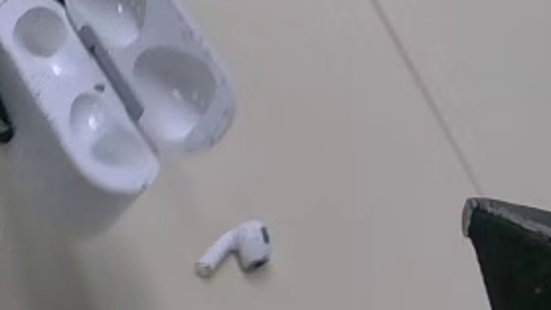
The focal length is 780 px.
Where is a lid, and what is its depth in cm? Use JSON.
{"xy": [164, 72], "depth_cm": 16.2}
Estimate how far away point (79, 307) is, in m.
0.26
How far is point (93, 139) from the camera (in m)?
0.15
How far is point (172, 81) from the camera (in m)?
0.16
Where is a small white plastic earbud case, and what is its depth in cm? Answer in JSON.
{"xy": [113, 83], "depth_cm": 16.1}
